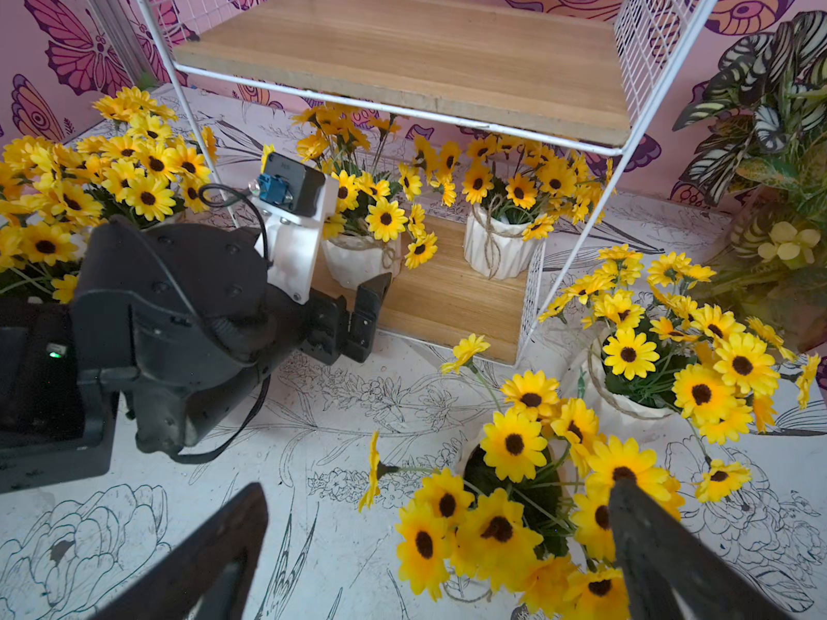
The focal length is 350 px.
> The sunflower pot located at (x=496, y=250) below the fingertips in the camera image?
no
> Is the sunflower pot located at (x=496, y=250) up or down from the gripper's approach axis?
down
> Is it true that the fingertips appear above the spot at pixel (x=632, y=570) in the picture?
yes
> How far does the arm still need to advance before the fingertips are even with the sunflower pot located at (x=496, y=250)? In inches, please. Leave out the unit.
14
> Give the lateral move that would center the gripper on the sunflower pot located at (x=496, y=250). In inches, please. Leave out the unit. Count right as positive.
3
